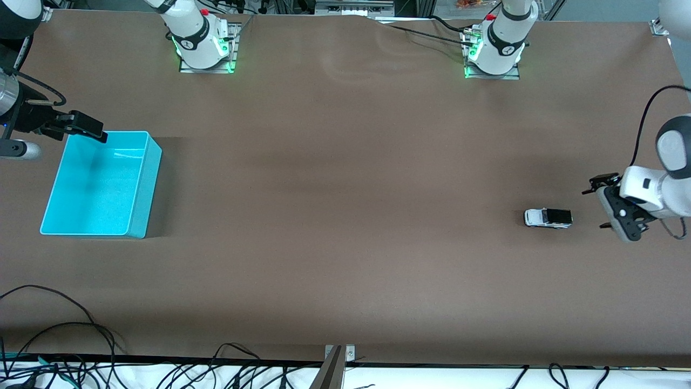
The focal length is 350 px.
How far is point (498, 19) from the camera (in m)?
1.095
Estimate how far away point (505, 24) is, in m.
1.074
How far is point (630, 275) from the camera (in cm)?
102.9
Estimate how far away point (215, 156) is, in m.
1.149
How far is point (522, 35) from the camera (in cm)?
109.9
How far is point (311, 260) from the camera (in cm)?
104.1
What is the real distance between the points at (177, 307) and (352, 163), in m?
0.666
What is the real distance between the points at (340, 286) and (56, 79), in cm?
123.9
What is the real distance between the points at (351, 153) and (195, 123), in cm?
53.8
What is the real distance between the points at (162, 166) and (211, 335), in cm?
54.9
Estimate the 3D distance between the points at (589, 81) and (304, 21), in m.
1.042
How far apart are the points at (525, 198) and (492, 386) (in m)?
0.551
